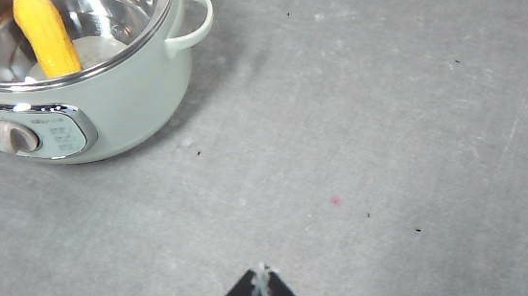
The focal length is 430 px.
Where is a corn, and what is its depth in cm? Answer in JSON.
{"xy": [46, 34], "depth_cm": 43.2}
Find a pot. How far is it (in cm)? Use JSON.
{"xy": [94, 94], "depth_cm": 36.4}
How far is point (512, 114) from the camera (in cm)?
51.8
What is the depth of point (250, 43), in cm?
54.7
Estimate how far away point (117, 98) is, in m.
0.382
